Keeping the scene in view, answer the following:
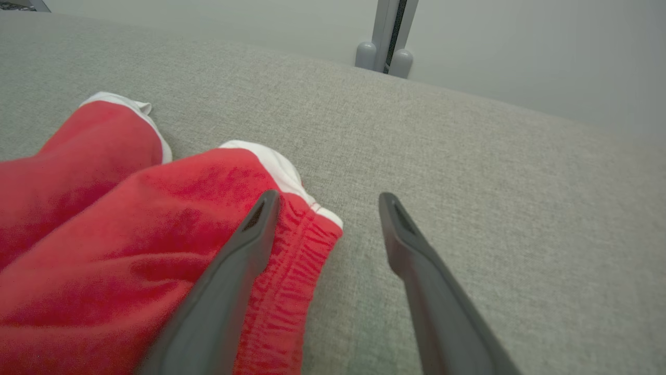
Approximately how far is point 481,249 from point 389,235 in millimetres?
84

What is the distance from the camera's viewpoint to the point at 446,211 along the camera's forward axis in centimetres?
15.1

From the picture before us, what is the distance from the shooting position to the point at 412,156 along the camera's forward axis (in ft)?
0.57

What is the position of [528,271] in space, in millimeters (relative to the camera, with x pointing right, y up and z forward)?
(107, -47, 134)

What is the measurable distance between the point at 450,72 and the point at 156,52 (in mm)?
459

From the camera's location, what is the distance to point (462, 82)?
1.554 feet

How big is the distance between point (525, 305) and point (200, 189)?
17.0 cm

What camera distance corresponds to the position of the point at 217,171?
0.12 meters

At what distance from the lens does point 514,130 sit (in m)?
0.20

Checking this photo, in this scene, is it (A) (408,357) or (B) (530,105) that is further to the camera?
(B) (530,105)

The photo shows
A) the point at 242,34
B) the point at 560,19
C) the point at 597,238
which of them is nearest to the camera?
the point at 597,238

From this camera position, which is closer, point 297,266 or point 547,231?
point 297,266

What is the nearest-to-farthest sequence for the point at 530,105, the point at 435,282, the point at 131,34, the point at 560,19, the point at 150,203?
1. the point at 435,282
2. the point at 150,203
3. the point at 131,34
4. the point at 560,19
5. the point at 530,105

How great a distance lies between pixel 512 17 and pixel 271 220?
480 millimetres

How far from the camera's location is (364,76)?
231 mm

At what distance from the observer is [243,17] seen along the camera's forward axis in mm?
505

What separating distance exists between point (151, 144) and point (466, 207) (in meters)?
0.19

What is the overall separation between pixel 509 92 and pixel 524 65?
55 mm

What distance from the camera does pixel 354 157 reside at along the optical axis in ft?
0.56

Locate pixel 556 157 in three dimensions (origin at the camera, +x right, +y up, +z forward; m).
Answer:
(0.170, 0.021, 0.186)

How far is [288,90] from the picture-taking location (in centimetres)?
20.8

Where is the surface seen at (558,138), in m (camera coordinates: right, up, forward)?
(0.185, 0.038, 0.201)

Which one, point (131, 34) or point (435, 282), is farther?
point (131, 34)
